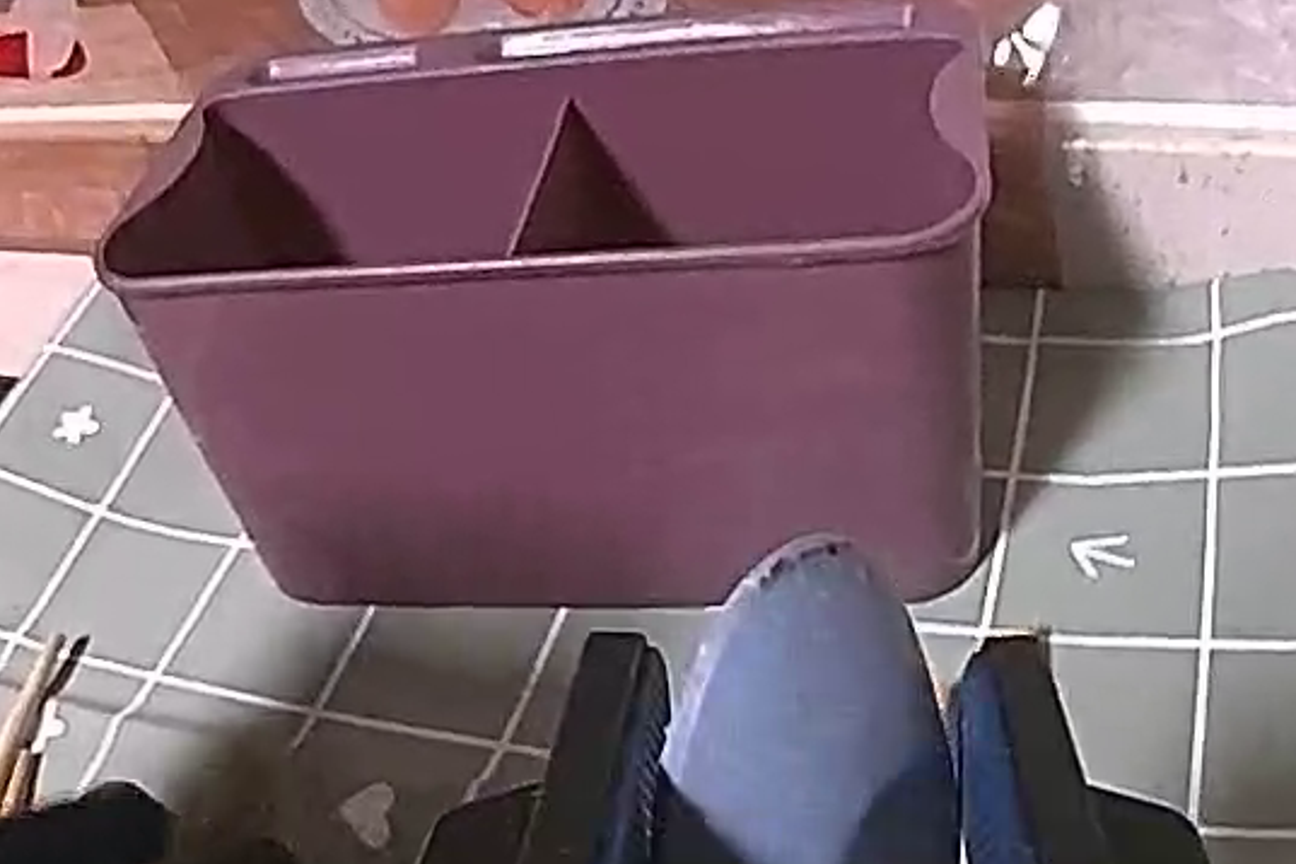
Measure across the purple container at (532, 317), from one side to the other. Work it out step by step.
Actual size: about 13.5 cm
Edges: (536, 31), (556, 605)
Size in the image = sqrt((556 - 536)^2 + (605 - 31)^2) = 574 px
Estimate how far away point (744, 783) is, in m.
0.099
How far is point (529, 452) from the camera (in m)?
0.312
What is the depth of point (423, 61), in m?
0.349
